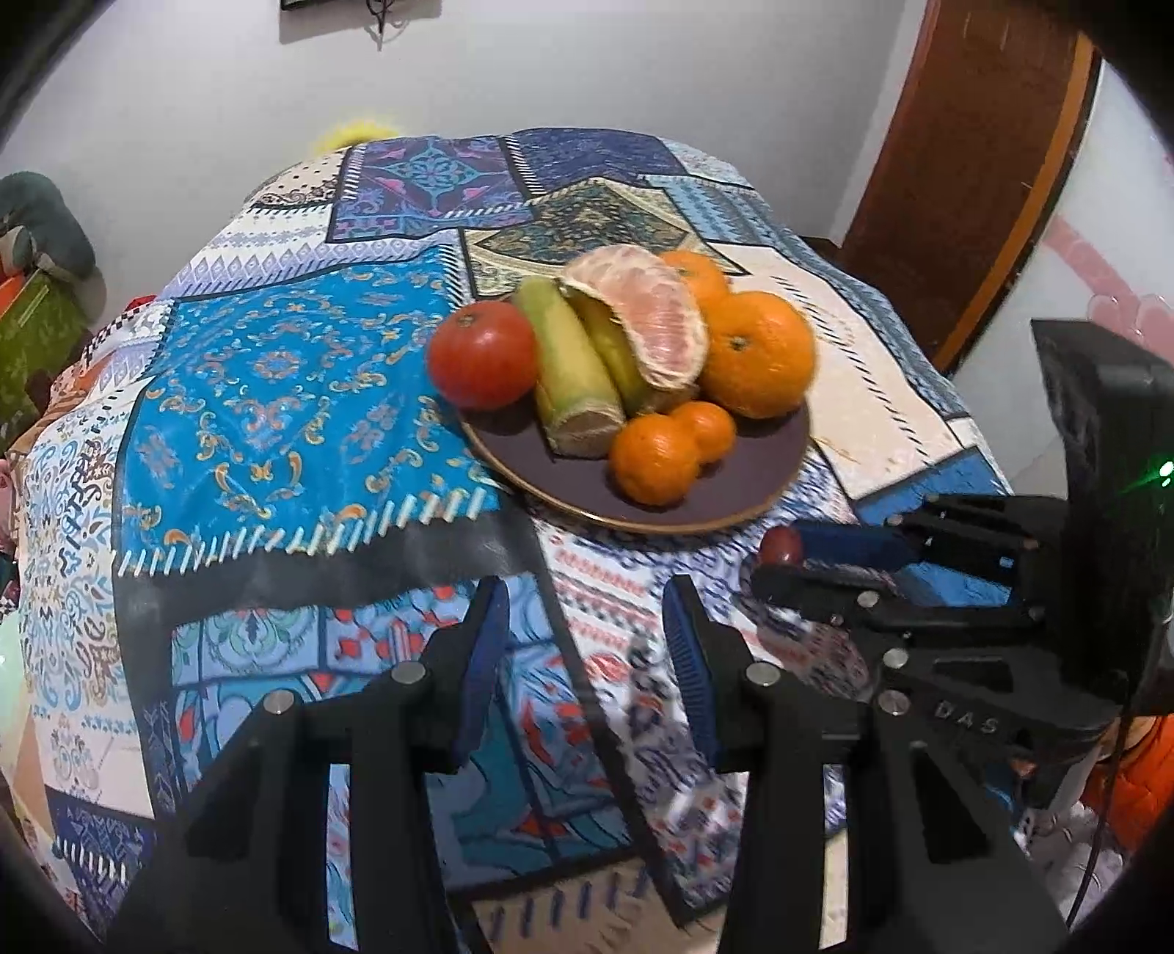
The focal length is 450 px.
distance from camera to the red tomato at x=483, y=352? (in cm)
About 17.4 centimetres.
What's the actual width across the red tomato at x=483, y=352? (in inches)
About 1.9 inches.
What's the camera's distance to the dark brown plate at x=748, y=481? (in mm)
About 206 millimetres.
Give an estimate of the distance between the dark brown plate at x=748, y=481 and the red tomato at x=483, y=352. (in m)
About 0.133 metres.
